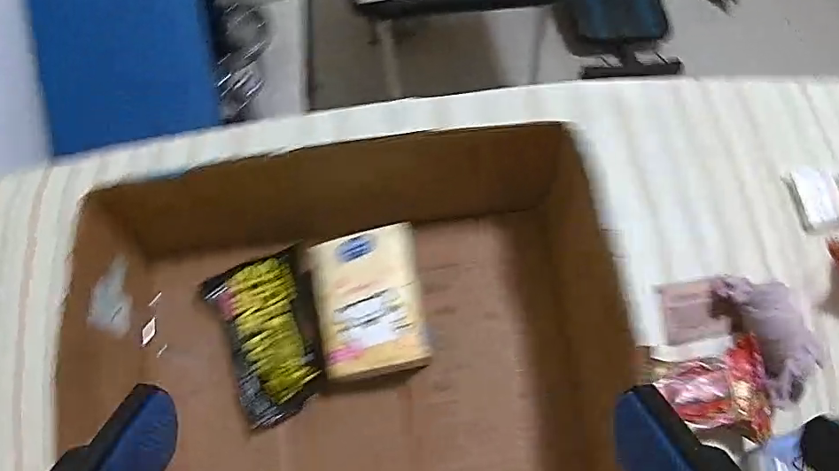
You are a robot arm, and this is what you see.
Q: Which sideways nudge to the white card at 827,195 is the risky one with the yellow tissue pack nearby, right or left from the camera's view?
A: Left.
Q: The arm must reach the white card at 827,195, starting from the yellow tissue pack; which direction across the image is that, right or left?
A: Right.
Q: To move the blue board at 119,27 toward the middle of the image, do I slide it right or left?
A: Right.
